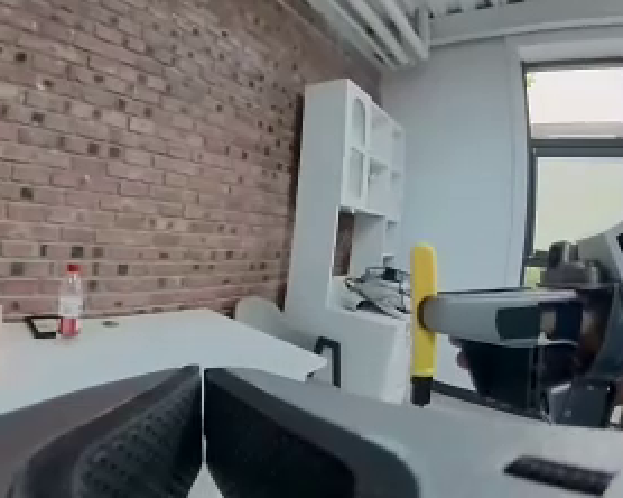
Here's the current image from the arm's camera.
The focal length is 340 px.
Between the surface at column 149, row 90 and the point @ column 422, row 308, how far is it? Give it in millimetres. 1190 millimetres.
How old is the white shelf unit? I can't tell the shelf unit's age from the photo.
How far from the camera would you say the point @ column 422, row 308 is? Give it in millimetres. 250 millimetres.
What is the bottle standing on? The bottle is standing on a white table.
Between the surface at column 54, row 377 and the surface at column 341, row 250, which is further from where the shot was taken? The surface at column 341, row 250.
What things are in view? In view are a brick wall, a white table with a bottle, a chair, a white shelf unit, a window, a yellow tool-like object and some robot gripper parts.
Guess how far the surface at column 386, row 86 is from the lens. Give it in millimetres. 2880 millimetres.
